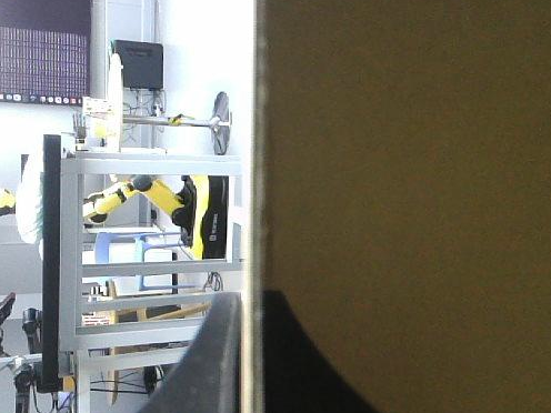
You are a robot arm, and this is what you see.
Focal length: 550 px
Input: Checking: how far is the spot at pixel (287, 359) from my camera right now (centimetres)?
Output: 8.8 cm, roughly.
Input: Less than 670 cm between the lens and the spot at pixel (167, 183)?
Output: yes
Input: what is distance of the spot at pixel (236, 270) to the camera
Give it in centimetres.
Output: Roughly 295.1 cm from the viewpoint.
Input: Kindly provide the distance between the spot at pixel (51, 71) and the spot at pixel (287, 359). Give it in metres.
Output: ~5.571 m
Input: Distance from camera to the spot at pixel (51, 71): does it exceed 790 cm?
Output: no
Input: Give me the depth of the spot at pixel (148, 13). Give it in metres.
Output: About 5.305 m.
